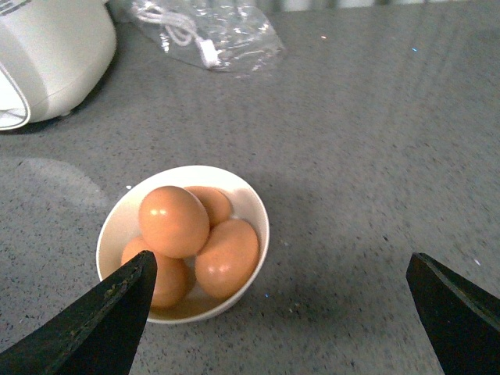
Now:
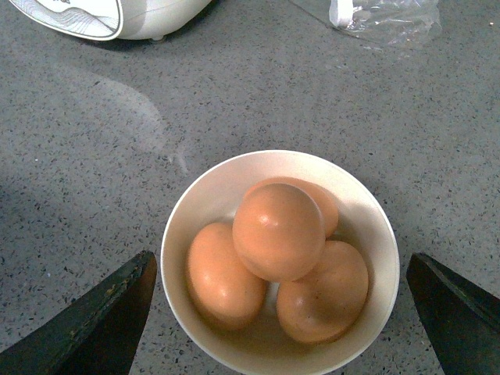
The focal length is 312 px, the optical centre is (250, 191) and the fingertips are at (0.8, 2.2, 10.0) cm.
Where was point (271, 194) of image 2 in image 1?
[157, 194]
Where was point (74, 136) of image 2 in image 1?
[10, 211]
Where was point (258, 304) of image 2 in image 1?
[180, 278]
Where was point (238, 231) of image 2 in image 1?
[142, 228]
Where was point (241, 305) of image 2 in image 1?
[166, 282]
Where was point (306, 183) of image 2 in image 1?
[200, 187]
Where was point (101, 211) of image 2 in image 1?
[47, 262]
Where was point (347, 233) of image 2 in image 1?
[238, 212]
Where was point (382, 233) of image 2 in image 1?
[256, 204]
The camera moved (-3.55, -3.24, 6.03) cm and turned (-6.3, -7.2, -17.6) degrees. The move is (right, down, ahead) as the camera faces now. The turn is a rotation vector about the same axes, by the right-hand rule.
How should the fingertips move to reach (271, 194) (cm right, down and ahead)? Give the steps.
Match in image 1: (157, 194)
Lens distortion: small
Without the rotation = (157, 194) rotated by (6.3, 7.2, 17.6) degrees = (206, 139)
Disparity in x = 206 − 271 = -65 px
Pixels from centre = 206 − 250 = -44 px
Depth = (focal length × move right − pixels from centre × move ahead) ÷ disparity = (312 × (-3.55) − (-44) × 6.03) ÷ (-65) = (-1107.6 − (-265.32)) ÷ (-65) = -842.28 ÷ (-65) = 13.0 cm
Right of the camera = (x − centre x) × depth ÷ focal length = (271 − 250) × 13.0 ÷ 312 = 0.9 cm
Down from the camera = (y − centre y) × depth ÷ focal length = (194 − 191) × 13.0 ÷ 312 = 0.1 cm
From the fingertips = (right, down, depth) − fingertips = (0.9, 0.1, 13.0) − (0.8, 2.2, 10.0) = (0.1, -2.1, 3.0) cm
If I closed now, would that point be between the fingertips? no
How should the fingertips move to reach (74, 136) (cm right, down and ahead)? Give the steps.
Match in image 1: (10, 211)
Lens distortion: small
Without the rotation = (10, 211) rotated by (6.3, 7.2, 17.6) degrees = (74, 114)
Disparity in y = 114 − 136 = -22 px
Pixels from centre = 114 − 191 = -77 px
Depth = (focal length × move down − pixels from centre × move ahead) ÷ disparity = (312 × (-3.24) − (-77) × 6.03) ÷ (-22) = (-1010.88 − (-464.31)) ÷ (-22) = -546.57 ÷ (-22) = 24.8 cm
Right of the camera = (x − centre x) × depth ÷ focal length = (74 − 250) × 24.8 ÷ 312 = -14.0 cm
Down from the camera = (y − centre y) × depth ÷ focal length = (136 − 191) × 24.8 ÷ 312 = -4.4 cm
From the fingertips = (right, down, depth) − fingertips = (-14.0, -4.4, 24.8) − (0.8, 2.2, 10.0) = (-14.8, -6.6, 14.8) cm
If I closed now, would that point be between the fingertips? no
